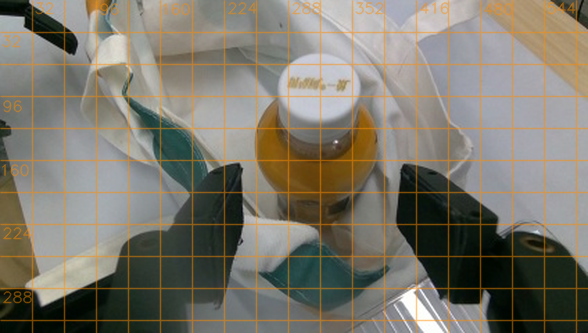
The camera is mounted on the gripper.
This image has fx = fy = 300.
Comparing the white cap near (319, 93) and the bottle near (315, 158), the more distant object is the bottle.
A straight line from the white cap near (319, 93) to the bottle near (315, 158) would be 31 mm long.
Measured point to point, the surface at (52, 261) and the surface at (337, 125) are 284 mm apart.
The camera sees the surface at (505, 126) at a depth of 277 mm.
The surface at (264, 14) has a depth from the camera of 244 mm.
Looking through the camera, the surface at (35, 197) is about 276 mm away.
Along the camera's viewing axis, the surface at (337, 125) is 105 mm out.
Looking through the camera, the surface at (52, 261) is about 255 mm away.
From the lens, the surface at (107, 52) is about 187 mm away.
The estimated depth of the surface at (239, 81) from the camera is 301 mm.
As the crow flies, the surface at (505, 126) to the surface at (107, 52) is 328 mm.
